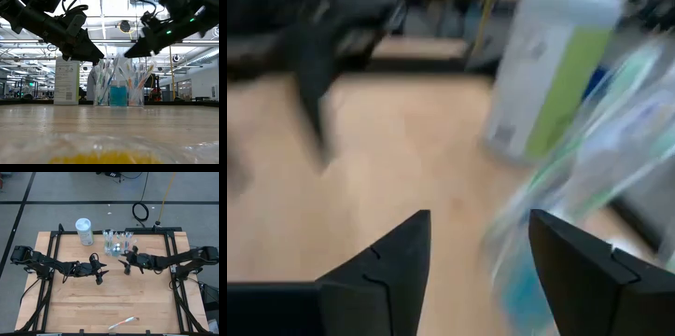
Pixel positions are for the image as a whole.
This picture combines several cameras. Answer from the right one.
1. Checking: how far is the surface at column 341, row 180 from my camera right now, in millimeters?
332
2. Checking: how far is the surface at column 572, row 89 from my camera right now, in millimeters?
341
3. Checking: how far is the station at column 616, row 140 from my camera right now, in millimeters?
216
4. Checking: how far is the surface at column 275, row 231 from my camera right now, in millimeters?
270
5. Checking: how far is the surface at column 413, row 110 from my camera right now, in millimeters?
474
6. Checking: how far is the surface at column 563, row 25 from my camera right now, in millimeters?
295
